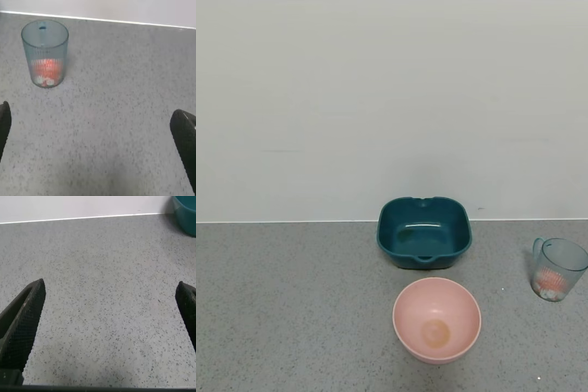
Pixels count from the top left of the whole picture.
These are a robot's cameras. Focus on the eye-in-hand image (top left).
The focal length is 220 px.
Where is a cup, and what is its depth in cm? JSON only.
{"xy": [44, 52], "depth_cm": 37.6}
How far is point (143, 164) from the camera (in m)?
0.38
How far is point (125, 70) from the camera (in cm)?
50.5
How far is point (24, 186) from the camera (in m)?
0.35
